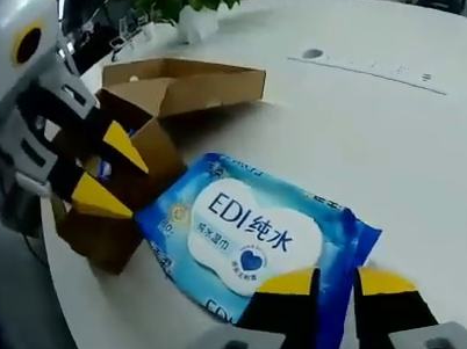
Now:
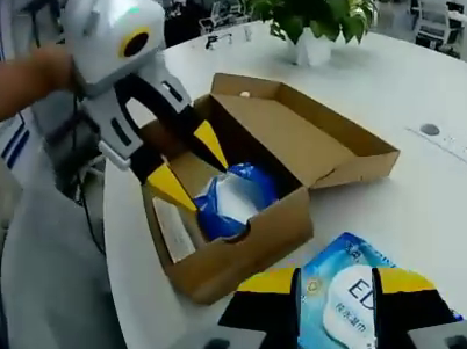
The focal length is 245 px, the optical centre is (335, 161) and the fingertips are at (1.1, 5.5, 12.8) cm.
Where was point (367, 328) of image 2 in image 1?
[231, 245]
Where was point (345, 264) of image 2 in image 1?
[207, 184]
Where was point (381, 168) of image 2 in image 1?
[245, 91]
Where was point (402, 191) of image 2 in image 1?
[284, 112]
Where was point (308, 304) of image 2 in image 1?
[176, 233]
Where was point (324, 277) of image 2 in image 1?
[188, 201]
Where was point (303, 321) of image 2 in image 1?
[171, 252]
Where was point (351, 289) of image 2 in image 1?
[211, 205]
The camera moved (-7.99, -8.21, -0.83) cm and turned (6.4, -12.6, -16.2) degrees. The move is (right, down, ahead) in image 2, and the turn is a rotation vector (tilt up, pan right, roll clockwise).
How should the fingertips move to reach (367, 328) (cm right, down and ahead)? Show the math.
Same point in image 1: (231, 245)
Lens distortion: too large to triangulate
Depth by eye ≈ 16.7 cm
Right of the camera ≈ 2.7 cm
Down from the camera ≈ 13.9 cm
From the fingertips = (right, down, depth) - fingertips = (2.7, 13.9, 16.7) - (1.1, 5.5, 12.8) = (1.6, 8.4, 3.9) cm
Would the fingertips close on that exact spot? no
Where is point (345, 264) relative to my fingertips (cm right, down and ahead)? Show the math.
Same point in image 1: (207, 184)
Lens distortion: too large to triangulate
Depth by eye ≈ 21.7 cm
Right of the camera ≈ 1.0 cm
Down from the camera ≈ 9.8 cm
From the fingertips = (right, down, depth) - fingertips = (1.0, 9.8, 21.7) - (1.1, 5.5, 12.8) = (-0.1, 4.3, 8.9) cm
Would the fingertips close on that exact spot? no
